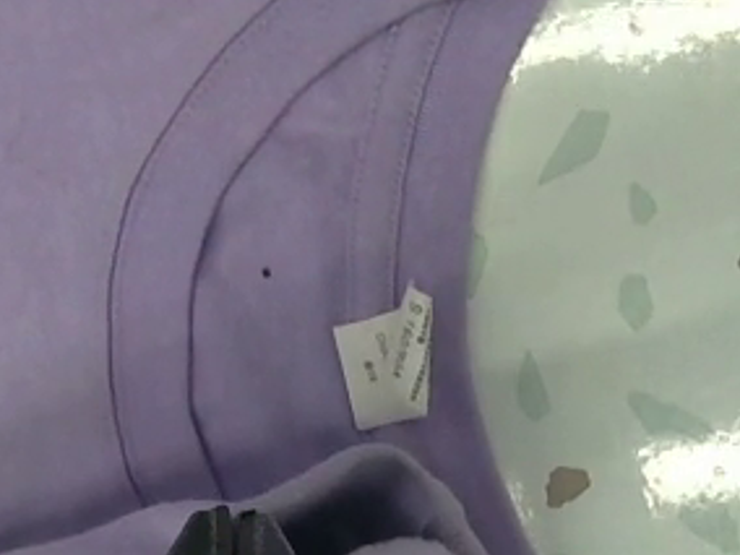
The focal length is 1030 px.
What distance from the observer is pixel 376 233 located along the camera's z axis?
23.2cm

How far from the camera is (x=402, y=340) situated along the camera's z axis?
234mm

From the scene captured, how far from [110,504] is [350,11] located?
130 millimetres

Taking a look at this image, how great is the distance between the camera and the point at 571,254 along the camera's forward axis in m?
0.227

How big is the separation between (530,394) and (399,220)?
0.158ft

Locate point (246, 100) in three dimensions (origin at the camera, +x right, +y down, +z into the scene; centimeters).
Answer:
(-2.8, -3.9, 23.3)

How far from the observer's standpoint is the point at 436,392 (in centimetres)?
23.5

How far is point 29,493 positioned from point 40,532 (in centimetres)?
1.1

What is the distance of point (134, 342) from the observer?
24.4 cm

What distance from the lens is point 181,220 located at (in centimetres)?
23.8

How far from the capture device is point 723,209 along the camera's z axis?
0.728 feet

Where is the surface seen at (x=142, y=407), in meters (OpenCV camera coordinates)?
(-0.056, 0.032, 0.246)

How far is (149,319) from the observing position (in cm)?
24.3

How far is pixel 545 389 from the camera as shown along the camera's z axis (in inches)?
9.12

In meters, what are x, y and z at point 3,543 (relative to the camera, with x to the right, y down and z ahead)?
(-0.097, 0.070, 0.257)

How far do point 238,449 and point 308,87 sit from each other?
8.5cm

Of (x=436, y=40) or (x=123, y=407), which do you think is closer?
(x=436, y=40)

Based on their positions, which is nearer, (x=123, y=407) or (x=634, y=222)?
(x=634, y=222)

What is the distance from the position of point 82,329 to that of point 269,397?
1.94 inches

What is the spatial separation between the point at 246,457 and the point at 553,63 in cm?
11.1
